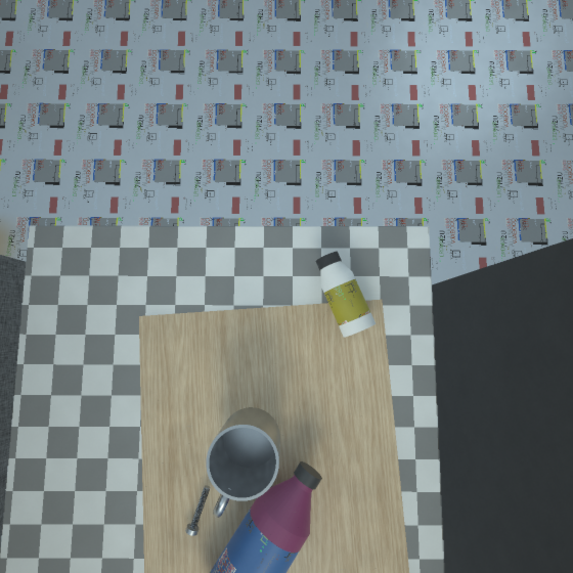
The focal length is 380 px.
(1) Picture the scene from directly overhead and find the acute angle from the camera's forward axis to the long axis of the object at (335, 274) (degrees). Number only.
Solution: 23
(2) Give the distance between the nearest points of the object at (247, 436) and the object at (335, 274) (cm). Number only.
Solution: 13
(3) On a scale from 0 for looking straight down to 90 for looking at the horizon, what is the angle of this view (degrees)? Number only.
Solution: 7
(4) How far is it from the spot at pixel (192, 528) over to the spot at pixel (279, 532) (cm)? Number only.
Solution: 12
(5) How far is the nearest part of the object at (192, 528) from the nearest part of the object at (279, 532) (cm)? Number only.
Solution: 4
